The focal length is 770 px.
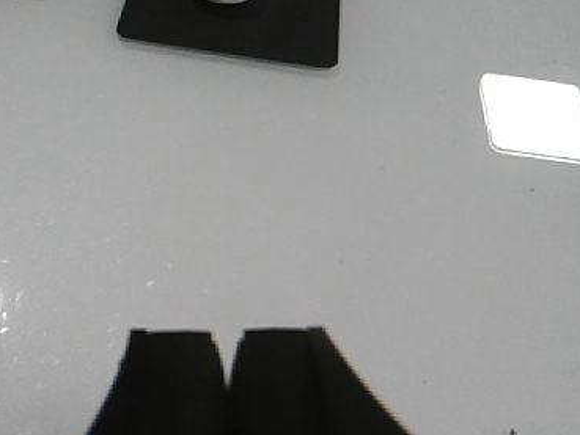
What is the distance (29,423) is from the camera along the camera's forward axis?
365 mm

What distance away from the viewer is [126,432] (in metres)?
0.09

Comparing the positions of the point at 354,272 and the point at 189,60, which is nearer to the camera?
the point at 354,272

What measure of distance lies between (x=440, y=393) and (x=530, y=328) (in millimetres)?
72

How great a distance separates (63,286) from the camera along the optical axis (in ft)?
1.36

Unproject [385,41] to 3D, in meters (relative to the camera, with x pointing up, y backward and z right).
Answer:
(0.134, -0.595, 0.073)

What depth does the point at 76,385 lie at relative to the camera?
14.96 inches

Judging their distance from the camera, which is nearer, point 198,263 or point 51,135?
point 198,263

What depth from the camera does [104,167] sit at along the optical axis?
1.546 ft

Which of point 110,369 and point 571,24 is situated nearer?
point 110,369

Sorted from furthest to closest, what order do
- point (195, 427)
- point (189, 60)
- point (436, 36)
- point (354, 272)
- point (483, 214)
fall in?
point (436, 36)
point (189, 60)
point (483, 214)
point (354, 272)
point (195, 427)

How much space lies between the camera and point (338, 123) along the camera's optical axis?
1.738 feet

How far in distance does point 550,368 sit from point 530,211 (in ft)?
0.36

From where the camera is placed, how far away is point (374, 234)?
0.47 meters

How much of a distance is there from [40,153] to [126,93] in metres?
0.08

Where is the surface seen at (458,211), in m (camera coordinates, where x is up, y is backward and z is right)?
(0.004, -0.497, 0.104)

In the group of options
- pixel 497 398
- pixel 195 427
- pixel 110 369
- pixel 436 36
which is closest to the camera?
pixel 195 427

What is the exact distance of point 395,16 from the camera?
2.026 ft

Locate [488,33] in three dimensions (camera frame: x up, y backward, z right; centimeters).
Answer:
(14.5, -62.2, 15.5)

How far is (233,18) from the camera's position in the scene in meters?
0.58

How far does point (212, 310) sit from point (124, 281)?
0.168 feet

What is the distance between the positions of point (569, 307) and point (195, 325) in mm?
214

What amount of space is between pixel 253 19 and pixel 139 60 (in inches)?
3.95
